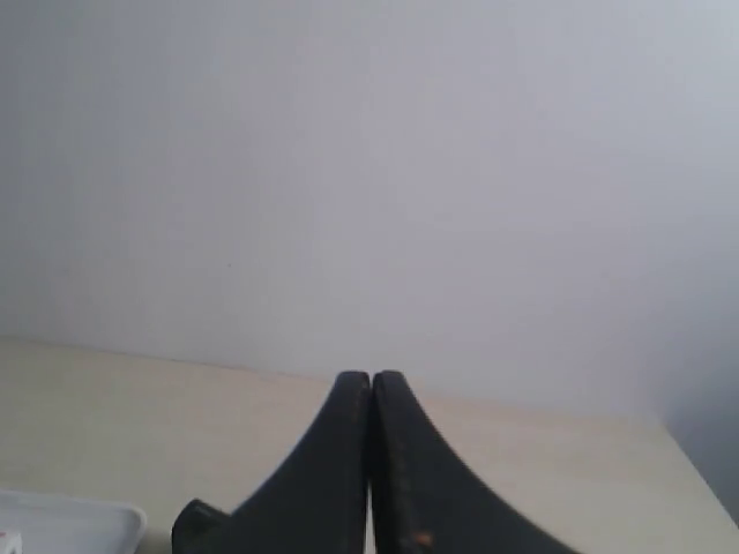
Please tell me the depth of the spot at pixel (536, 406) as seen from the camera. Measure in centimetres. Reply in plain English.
The distance between the lens and the spot at pixel (536, 406) is 83.8 centimetres.

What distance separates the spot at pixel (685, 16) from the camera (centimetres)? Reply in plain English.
The spot at pixel (685, 16) has a depth from the camera of 64.9 centimetres.

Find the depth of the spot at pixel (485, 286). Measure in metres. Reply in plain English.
The range from the camera to the spot at pixel (485, 286) is 0.779 metres.

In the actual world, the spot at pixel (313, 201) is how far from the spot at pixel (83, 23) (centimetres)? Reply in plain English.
Going straight from the spot at pixel (313, 201) to the spot at pixel (83, 23) covers 34.3 centimetres.

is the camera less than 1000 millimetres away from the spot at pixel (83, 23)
Yes.

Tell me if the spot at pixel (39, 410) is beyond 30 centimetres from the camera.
Yes.

